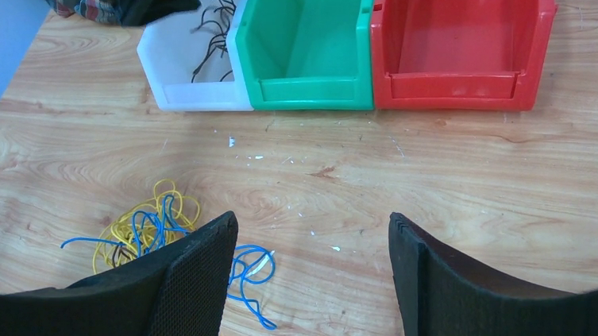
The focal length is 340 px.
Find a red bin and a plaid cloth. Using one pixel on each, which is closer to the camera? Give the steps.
Red bin: pixel (460, 39), depth ≈ 31.7 cm
Plaid cloth: pixel (95, 7), depth ≈ 50.3 cm
Depths: 31.7 < 50.3
Closer: red bin
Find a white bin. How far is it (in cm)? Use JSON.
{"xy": [172, 48], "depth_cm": 37.4}
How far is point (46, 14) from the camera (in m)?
0.62
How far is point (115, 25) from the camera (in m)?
0.52
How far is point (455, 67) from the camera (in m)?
0.31
